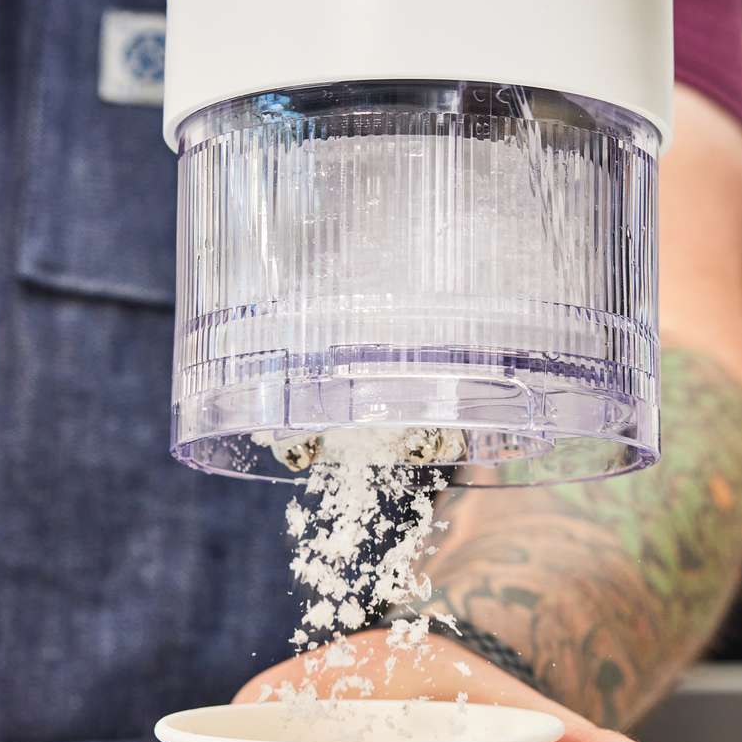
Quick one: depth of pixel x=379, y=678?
601 millimeters

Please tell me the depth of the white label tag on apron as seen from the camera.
833 millimeters

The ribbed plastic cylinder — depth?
497 millimeters

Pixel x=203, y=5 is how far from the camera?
506 millimeters

